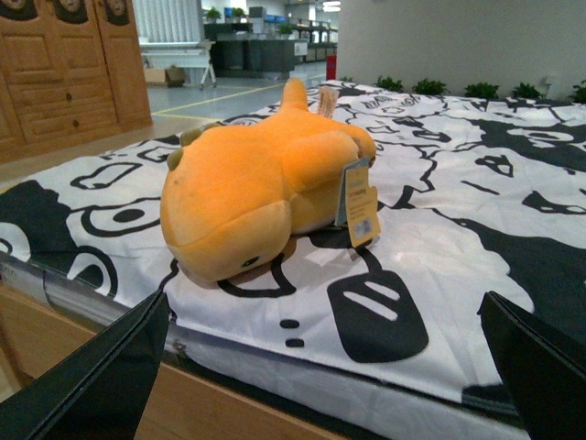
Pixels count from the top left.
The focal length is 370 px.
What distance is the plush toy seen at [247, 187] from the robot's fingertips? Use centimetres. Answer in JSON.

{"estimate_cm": 20.4}

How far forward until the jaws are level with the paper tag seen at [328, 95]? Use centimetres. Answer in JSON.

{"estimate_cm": 35.2}

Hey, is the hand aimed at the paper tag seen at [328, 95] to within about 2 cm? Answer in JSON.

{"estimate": false}

